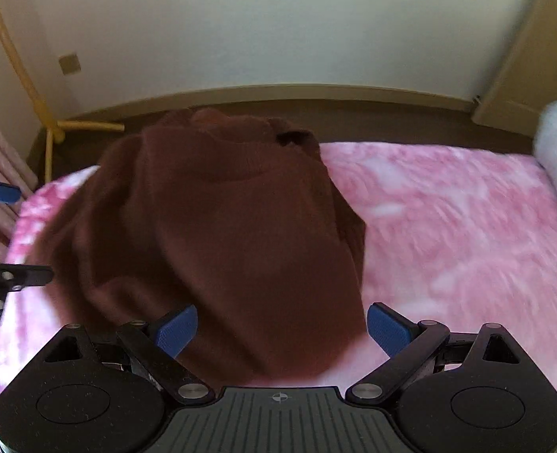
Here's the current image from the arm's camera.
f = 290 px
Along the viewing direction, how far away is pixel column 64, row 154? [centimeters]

94.6 centimeters

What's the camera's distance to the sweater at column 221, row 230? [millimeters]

194 millimeters

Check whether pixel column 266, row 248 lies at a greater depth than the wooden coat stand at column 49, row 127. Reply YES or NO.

NO

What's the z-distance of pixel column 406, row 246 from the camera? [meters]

0.255 meters

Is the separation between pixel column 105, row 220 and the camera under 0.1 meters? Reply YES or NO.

NO

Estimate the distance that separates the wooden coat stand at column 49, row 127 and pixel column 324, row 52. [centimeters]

102.7 centimeters

